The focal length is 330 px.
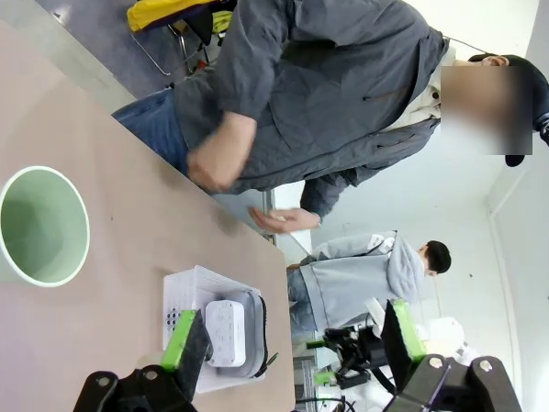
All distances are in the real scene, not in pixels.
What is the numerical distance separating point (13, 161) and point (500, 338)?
145.33 inches

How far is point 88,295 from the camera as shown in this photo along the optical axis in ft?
1.294

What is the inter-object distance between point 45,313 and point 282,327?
856 millimetres

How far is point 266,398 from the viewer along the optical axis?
2.727 feet

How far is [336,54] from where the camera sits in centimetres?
60.3

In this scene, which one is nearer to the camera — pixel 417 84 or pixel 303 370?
pixel 417 84

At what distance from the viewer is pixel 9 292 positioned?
278 mm

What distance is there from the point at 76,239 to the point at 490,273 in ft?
11.904

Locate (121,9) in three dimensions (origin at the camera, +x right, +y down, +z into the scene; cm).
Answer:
(-99.1, -129.0, 174.6)

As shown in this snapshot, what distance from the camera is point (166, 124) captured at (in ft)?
2.409

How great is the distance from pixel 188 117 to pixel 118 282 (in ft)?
1.366

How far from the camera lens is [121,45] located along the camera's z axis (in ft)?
5.670

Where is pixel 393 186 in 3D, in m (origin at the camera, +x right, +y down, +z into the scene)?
(1.196, -0.197, 3.203)

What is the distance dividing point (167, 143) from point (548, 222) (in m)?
2.901

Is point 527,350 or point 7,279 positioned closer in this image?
point 7,279

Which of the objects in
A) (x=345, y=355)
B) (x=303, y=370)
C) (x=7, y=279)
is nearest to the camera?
(x=7, y=279)

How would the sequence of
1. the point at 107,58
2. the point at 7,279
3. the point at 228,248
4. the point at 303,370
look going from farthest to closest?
the point at 303,370 > the point at 107,58 > the point at 228,248 > the point at 7,279

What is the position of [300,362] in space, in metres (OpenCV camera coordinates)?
(0.166, 0.977, 1.912)

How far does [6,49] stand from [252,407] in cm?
90.6

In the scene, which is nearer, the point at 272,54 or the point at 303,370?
the point at 272,54

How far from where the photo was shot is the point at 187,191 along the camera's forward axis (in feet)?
2.292

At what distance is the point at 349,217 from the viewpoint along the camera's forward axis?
366.8 cm

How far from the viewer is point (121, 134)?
1.717ft
